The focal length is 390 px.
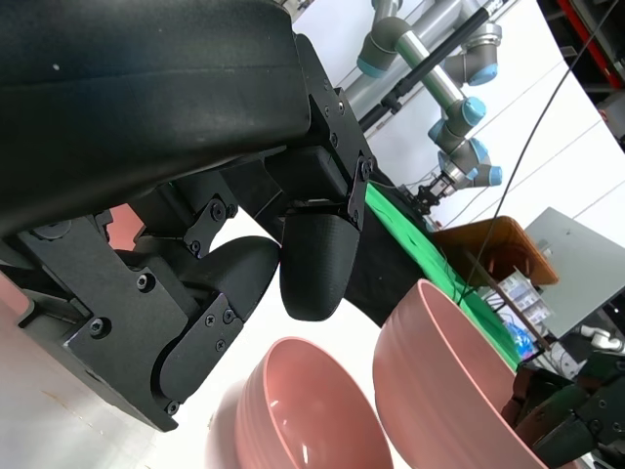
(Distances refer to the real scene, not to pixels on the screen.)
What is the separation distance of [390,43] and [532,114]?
0.81 meters

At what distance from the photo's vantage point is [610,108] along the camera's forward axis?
9.301ft

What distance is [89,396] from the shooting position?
0.645 feet

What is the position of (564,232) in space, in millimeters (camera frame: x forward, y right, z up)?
(1439, 925, 9)

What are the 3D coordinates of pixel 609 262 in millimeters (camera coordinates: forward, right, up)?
(1250, 951, -91)

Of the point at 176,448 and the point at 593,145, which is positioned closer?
the point at 176,448

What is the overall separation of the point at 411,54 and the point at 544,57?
719 mm

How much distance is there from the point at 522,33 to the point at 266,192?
5.509ft

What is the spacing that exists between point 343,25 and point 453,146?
115.8 centimetres

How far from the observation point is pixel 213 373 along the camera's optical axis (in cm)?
27.8

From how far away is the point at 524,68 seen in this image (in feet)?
5.96

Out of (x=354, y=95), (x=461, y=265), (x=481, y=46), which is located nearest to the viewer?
(x=461, y=265)

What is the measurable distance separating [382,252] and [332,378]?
1.887ft

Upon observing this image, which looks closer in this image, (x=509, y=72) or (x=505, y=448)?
(x=505, y=448)

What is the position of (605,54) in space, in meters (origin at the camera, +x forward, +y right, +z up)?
(2.702, 2.028, 1.271)

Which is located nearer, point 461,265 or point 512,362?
point 512,362

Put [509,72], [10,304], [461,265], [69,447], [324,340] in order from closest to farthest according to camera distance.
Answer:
[69,447]
[10,304]
[324,340]
[461,265]
[509,72]

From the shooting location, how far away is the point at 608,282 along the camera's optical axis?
47.87 inches

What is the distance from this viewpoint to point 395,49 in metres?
1.70

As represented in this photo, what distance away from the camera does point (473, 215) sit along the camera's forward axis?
1.88 metres

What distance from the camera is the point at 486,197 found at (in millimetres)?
1888

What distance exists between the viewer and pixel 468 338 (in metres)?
0.28

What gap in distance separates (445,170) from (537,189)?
3.423 ft
